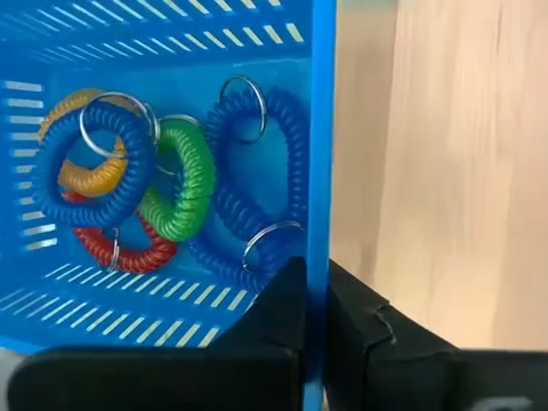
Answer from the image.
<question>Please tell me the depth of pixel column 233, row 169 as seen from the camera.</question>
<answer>199 mm</answer>
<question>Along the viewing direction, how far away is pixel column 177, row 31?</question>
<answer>164 mm</answer>
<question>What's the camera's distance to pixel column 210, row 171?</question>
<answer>178 mm</answer>
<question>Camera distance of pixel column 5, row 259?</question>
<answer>207 mm</answer>
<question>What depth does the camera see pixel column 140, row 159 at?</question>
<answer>168 mm</answer>
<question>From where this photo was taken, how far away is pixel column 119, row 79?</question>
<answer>214 mm</answer>
